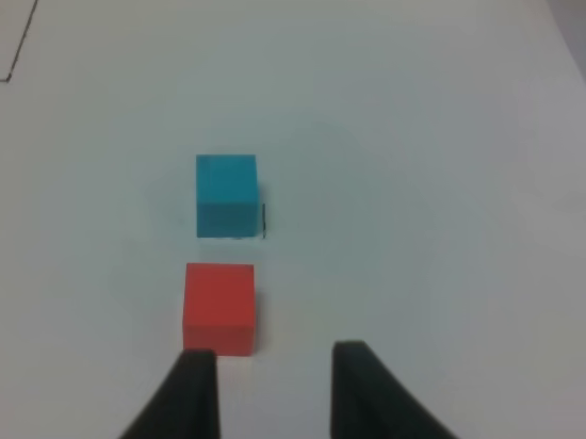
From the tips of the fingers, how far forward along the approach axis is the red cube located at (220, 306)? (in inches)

Approximately 8.6in

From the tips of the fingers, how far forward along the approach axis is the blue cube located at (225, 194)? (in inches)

Approximately 11.4in

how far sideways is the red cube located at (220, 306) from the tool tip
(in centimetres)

Left 1.1cm

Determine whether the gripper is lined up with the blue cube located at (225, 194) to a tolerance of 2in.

No

